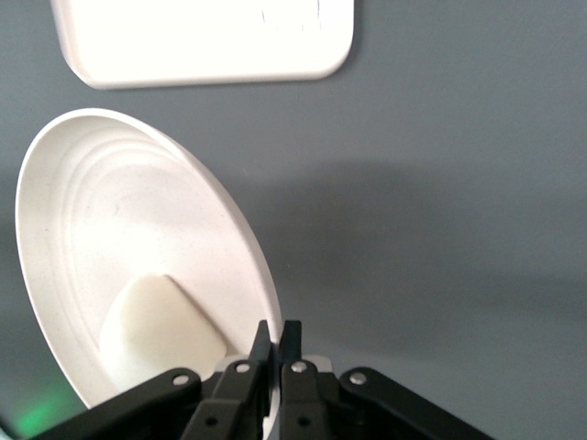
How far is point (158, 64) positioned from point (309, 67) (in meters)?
0.159

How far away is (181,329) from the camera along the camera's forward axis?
176 millimetres

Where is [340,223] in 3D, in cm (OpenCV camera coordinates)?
(4.6, 0.2, 36.5)

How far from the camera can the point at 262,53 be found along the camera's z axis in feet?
1.083

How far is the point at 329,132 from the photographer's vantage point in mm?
339

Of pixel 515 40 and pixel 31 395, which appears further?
pixel 31 395

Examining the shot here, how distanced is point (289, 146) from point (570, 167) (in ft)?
0.808

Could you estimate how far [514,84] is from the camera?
28.9 centimetres

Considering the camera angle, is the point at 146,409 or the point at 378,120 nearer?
the point at 146,409

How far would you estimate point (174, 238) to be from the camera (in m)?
0.182

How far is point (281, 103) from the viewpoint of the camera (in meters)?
0.343

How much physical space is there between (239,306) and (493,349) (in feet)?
1.031

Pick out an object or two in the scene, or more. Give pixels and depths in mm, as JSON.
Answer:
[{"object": "tray", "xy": [203, 41], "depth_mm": 341}, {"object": "plate", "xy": [110, 247], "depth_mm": 206}, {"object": "bun", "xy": [156, 332], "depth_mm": 173}]

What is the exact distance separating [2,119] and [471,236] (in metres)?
0.560

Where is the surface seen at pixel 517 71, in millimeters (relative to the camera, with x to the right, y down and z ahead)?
(180, -122, 285)

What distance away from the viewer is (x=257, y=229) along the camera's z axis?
1.286 feet

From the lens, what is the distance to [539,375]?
358 mm
